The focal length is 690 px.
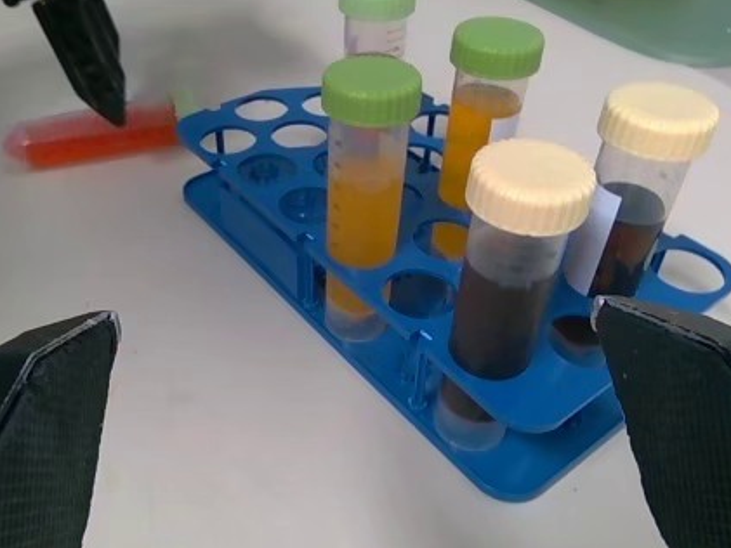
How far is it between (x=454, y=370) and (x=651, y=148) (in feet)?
0.31

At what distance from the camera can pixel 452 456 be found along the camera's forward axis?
0.838 feet

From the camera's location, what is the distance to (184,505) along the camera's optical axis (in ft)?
0.77

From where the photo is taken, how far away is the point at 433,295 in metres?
0.27

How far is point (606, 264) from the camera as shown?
0.839 feet

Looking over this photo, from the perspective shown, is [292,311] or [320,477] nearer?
[320,477]

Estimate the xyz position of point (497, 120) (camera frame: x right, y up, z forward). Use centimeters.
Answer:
(5.1, 6.0, 27.5)

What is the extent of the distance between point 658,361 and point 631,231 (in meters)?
0.17

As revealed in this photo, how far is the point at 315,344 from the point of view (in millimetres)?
297

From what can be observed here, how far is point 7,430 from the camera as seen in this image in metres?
0.06

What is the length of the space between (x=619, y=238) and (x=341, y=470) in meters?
0.13

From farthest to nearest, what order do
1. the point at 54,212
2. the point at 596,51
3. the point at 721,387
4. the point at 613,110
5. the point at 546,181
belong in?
the point at 596,51 > the point at 54,212 > the point at 613,110 > the point at 546,181 > the point at 721,387

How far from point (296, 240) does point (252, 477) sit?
0.314 feet

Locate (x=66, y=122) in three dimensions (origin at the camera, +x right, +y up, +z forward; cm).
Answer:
(-17.4, 8.9, 38.5)

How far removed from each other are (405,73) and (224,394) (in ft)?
0.46

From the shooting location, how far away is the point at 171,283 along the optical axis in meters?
0.32

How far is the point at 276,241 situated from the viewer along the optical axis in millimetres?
300

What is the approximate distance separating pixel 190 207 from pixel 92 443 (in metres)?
0.29

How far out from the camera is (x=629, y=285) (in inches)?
10.27

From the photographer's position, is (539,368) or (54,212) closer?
(539,368)

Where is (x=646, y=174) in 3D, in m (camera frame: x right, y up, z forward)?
(0.090, 0.032, 0.229)

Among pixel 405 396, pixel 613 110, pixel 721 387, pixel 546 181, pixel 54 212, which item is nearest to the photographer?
pixel 721 387

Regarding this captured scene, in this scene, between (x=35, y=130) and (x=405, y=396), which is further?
(x=35, y=130)
